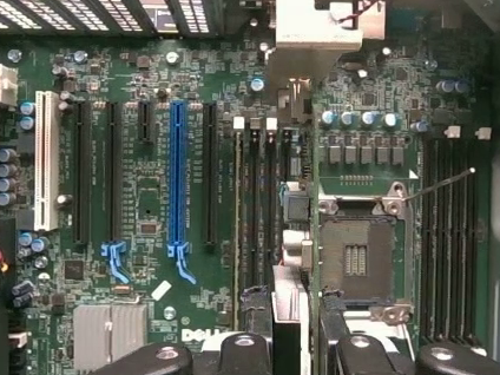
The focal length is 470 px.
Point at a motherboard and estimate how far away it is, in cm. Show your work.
Position in the image: (162, 181)
Edges: (16, 220), (486, 197)
Apparent size = √((486 − 16)² + (220 − 197)²) = 471 px
Real size ≈ 30.8 cm
Depth = focal length × real size ÷ apparent size = 470 × 30.8 ÷ 471 = 30.7 cm
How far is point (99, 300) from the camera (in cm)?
29.7
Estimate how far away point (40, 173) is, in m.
0.28
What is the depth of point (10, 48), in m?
0.29
